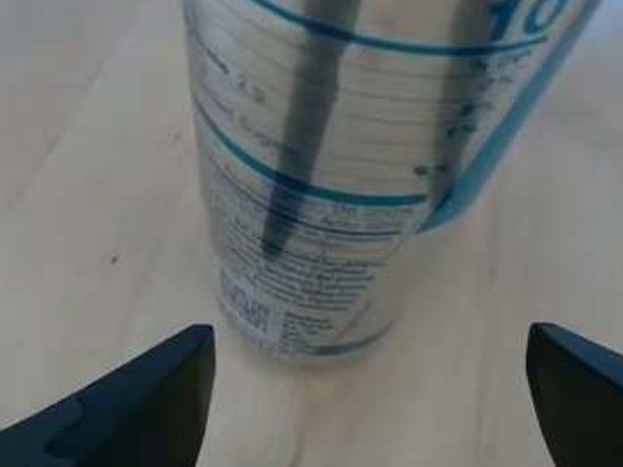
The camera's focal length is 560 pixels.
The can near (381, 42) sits 6.4 cm from the gripper's fingertips.
